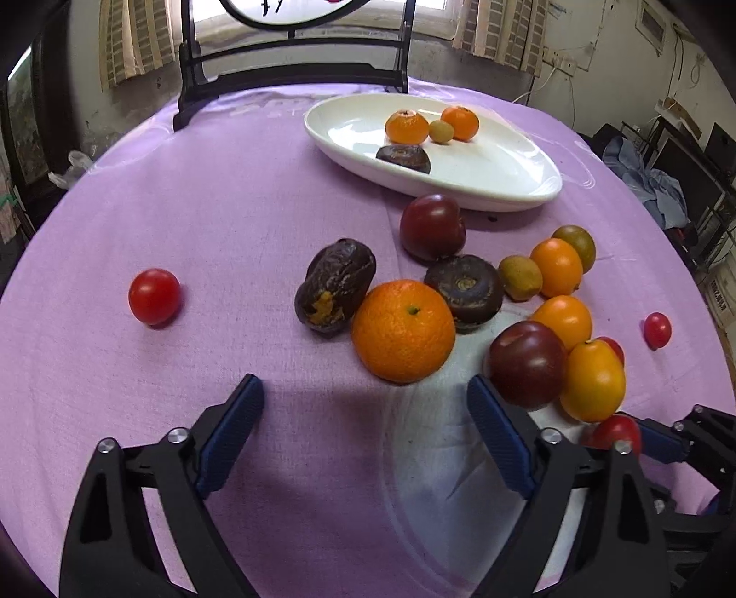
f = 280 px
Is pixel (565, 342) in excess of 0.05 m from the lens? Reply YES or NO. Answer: YES
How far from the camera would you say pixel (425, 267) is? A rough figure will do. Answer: 0.16 m
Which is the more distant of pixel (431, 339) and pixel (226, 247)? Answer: pixel (226, 247)
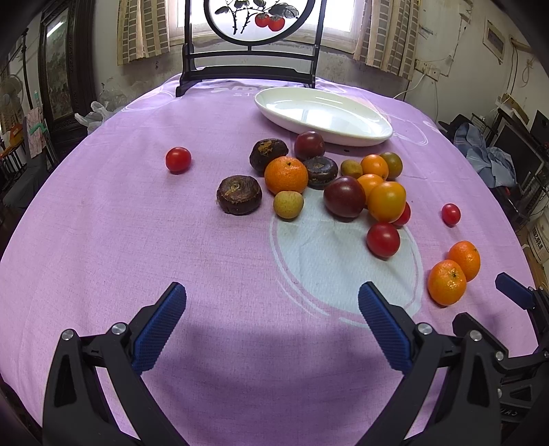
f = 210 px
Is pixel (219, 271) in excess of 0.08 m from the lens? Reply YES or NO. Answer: YES
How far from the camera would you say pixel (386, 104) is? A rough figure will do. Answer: 0.48 m
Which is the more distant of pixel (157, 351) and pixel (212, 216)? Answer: pixel (212, 216)
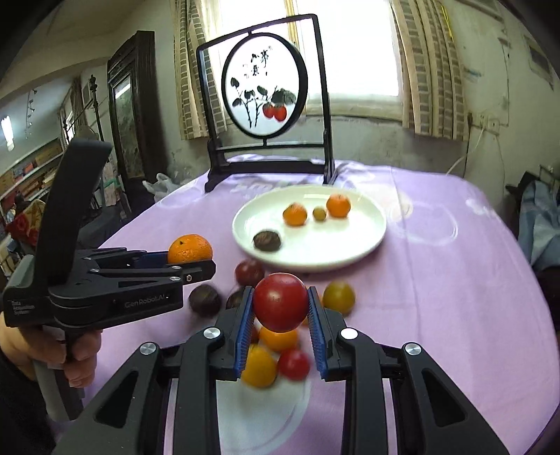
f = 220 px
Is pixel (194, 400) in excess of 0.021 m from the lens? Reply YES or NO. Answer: YES
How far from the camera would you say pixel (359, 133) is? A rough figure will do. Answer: 0.96 m
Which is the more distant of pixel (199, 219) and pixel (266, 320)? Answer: pixel (199, 219)
